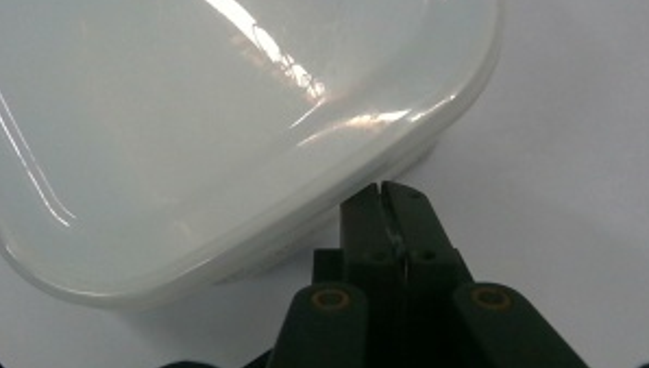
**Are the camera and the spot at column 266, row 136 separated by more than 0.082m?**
Yes

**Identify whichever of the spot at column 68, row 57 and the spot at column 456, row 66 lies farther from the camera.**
spot at column 68, row 57

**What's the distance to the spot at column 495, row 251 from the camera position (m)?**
0.146

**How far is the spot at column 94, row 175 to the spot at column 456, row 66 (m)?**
0.128

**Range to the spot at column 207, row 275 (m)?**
0.151

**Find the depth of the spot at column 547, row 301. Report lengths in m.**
0.141

